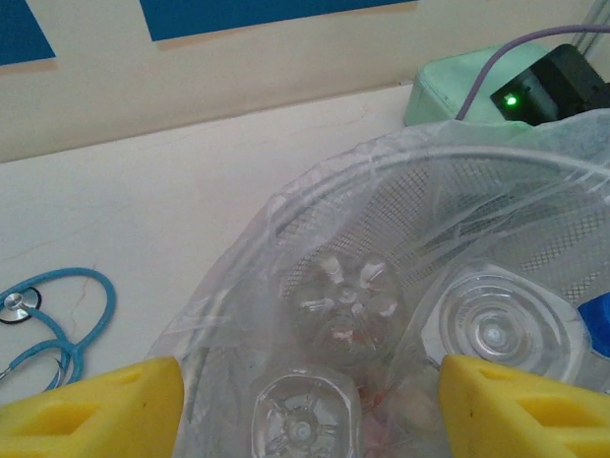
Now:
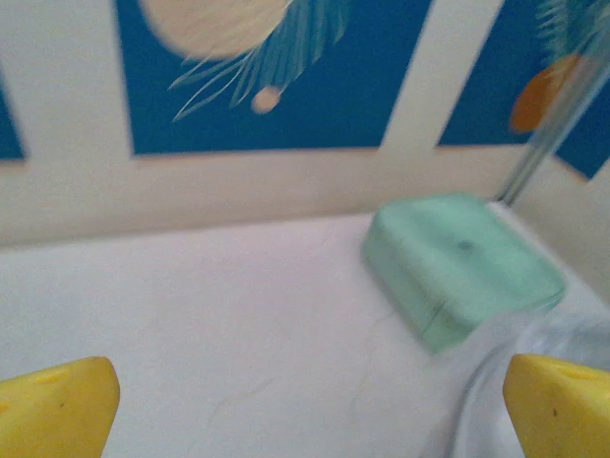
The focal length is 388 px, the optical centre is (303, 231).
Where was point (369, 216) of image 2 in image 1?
[410, 83]
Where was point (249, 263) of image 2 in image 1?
[285, 143]
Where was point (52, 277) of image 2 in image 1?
[103, 173]
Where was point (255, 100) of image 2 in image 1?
out of view
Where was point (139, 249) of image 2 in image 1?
[177, 141]
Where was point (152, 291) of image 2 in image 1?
[193, 176]
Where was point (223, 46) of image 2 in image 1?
out of view
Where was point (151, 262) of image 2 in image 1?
[190, 151]
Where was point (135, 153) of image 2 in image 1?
[154, 37]
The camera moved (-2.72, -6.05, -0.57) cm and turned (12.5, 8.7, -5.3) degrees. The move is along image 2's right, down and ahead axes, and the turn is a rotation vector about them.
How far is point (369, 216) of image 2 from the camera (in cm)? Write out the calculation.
Match in image 1: (410, 83)
Lens distortion: small
Without the rotation = (410, 83) rotated by (-12.5, -8.7, 5.3) degrees = (353, 184)
Shift in y = 184 - 216 = -32 px
Pixels from centre = 184 - 231 = -47 px
Depth = (focal length × move down - pixels from centre × move ahead) / shift = (388 × (-6.05) - (-47) × (-0.57)) / (-32) = (-2347.4 - 26.79) / (-32) = -2374.19 / (-32) = 74.2 cm
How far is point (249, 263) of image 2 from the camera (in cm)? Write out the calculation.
Match in image 1: (285, 143)
Lens distortion: small
Without the rotation = (285, 143) rotated by (-12.5, -8.7, 5.3) degrees = (230, 224)
Shift in y = 224 - 263 = -39 px
Pixels from centre = 224 - 231 = -7 px
Depth = (focal length × move down - pixels from centre × move ahead) / shift = (388 × (-6.05) - (-7) × (-0.57)) / (-39) = (-2347.4 - 3.99) / (-39) = -2351.39 / (-39) = 60.3 cm
